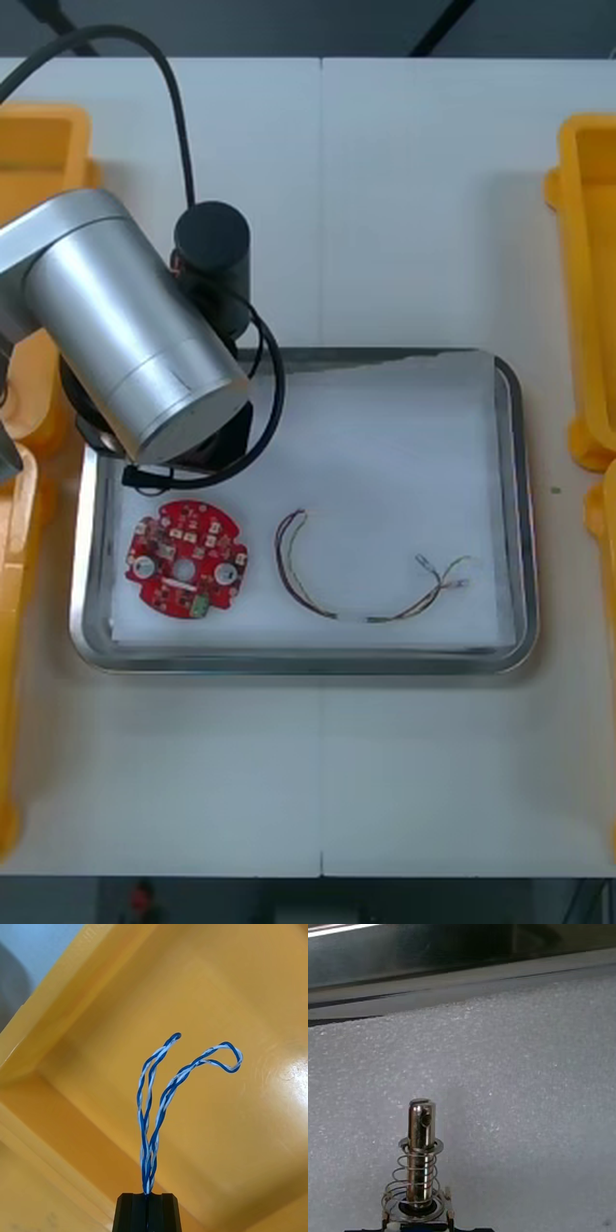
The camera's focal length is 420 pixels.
Measured from the camera, the spot at pixel (335, 1060) sits behind the metal tray at (431, 952) by 1.4 inches.
The spot at pixel (347, 1065) has a depth from the camera of 4.2 inches.
The real-world distance between the metal tray at (431, 952) and the spot at pixel (309, 981) is approximately 0.9 inches.
In the real scene, the spot at pixel (532, 1221) and the spot at pixel (347, 1065) are separated by 2.7 inches, point to point.
